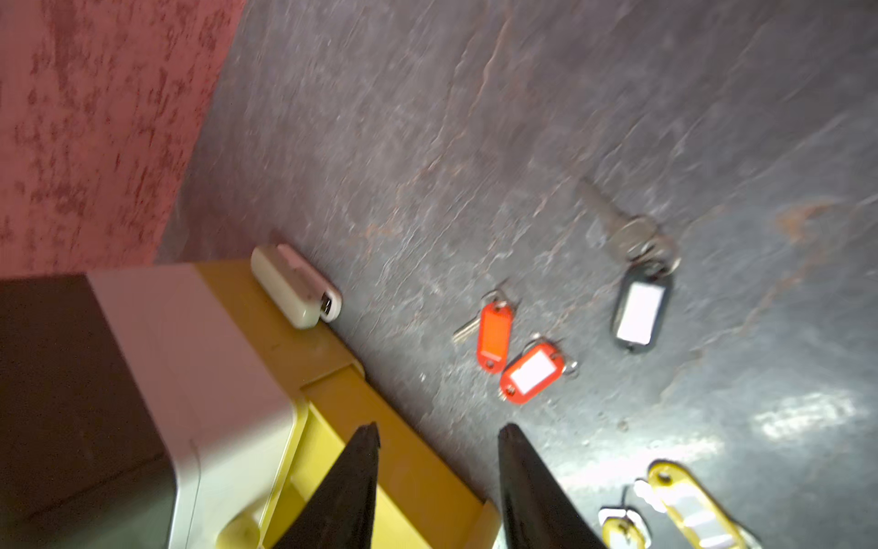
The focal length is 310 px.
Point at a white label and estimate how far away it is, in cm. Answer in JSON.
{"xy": [645, 294], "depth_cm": 16.4}
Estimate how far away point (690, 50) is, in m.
0.148
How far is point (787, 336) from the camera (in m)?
0.139
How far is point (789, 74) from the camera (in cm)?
13.2
